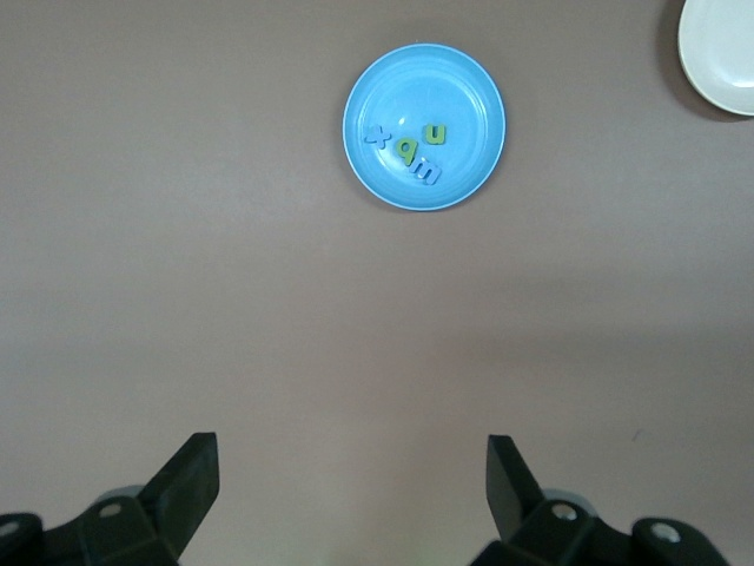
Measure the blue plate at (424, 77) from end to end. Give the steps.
Physical size ≈ 20.0 cm
Edges: (424, 44), (424, 210)
Apparent size = 210 − 44 = 166 px
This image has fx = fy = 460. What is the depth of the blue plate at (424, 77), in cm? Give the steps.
Depth = focal length × physical size ÷ apparent size = 460 × 20.0 ÷ 166 = 55.4 cm
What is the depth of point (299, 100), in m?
0.588
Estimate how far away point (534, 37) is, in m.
0.563
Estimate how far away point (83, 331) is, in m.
0.649
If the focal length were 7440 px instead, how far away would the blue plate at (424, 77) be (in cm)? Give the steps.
Depth = focal length × physical size ÷ apparent size = 7440 × 20.0 ÷ 166 = 896.4 cm
